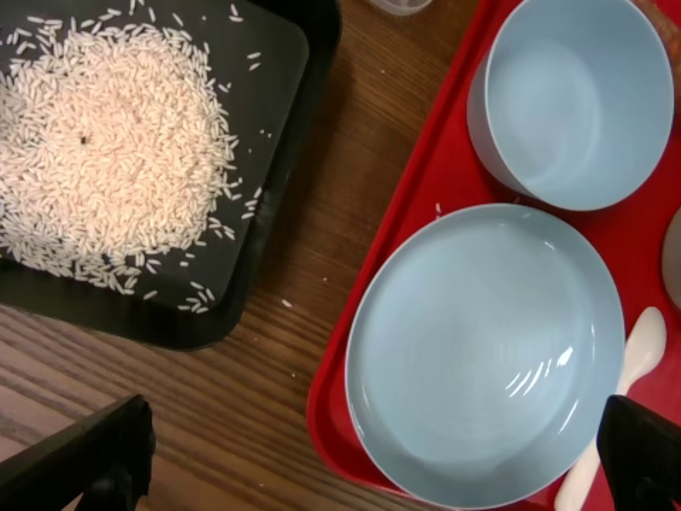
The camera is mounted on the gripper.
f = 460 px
Question: I'd like the distance from the camera to pixel (125,212). I need it in cm. Return JSON.
Answer: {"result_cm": 24.0}

Question: what depth is pixel (345,260) at
I need it in cm. Return JSON.
Answer: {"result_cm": 26.9}

Question: Check whether the distance from the camera to pixel (304,84) is below 42 centimetres. Return JSON.
Answer: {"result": true}

Question: What's farther from the viewpoint: pixel (100,426) or pixel (565,230)? Return JSON.
Answer: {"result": "pixel (565,230)"}

Question: Check if pixel (77,341) is closer to camera than pixel (661,476). Return JSON.
Answer: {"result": false}

Question: From pixel (565,230), how far is pixel (100,426)? I need it in cm. Return JSON.
Answer: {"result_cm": 26.1}

Question: How far would I have to move to get from pixel (125,212) to pixel (345,260) in a straight line? I need it in cm. Return JSON.
Answer: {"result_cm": 11.7}

